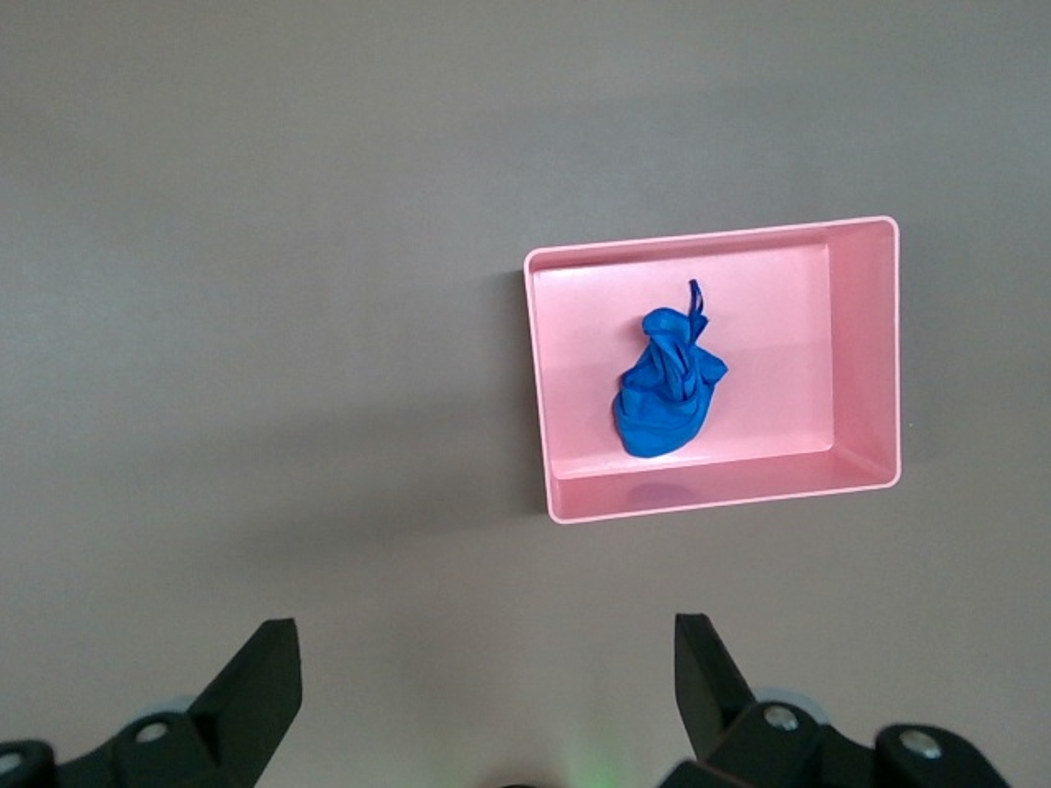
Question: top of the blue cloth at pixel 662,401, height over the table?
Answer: roughly 42 millimetres

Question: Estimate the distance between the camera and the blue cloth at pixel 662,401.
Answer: roughly 624 millimetres

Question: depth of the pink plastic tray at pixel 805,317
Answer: roughly 638 millimetres

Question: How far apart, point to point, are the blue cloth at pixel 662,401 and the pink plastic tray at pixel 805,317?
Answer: roughly 171 millimetres

